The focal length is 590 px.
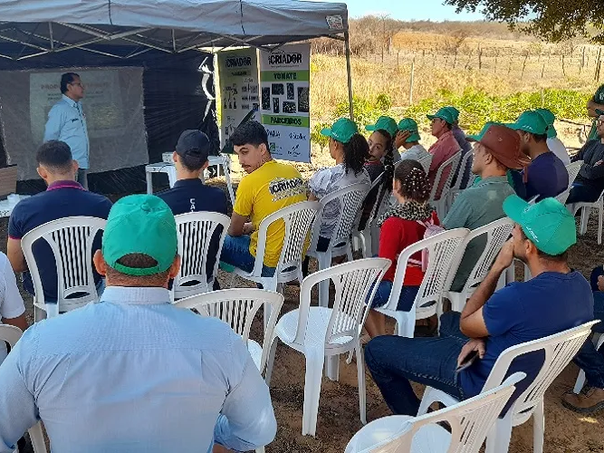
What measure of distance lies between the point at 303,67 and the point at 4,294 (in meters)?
5.25

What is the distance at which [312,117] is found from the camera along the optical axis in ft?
50.3

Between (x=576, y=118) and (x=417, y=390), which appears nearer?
(x=417, y=390)

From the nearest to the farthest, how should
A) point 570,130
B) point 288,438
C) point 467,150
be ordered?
point 288,438, point 467,150, point 570,130

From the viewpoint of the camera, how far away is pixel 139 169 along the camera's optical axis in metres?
8.64

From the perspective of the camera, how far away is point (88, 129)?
26.1ft

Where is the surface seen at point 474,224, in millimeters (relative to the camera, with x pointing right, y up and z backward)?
(1010, 13, -3445)

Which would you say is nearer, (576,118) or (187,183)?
(187,183)

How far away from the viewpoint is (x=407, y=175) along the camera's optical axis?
3.16 meters

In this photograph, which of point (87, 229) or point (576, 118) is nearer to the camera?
point (87, 229)

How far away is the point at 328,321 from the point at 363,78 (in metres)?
18.6

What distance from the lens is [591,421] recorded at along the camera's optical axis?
2977mm

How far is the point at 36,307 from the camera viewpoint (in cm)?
321

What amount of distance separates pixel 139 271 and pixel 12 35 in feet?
21.4

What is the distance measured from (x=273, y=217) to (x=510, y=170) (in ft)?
5.53

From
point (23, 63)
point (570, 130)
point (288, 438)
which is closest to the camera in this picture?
point (288, 438)

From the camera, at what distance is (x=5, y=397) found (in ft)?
4.13

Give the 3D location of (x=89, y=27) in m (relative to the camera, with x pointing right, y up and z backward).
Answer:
(-2.23, 2.08, -6.12)

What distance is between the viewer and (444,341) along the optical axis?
2.56 meters

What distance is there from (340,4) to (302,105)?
1568 millimetres

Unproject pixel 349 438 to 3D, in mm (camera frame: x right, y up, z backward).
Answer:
(225, -1009, -2796)

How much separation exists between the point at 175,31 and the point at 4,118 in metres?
2.34

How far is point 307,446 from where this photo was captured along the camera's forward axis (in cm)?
273
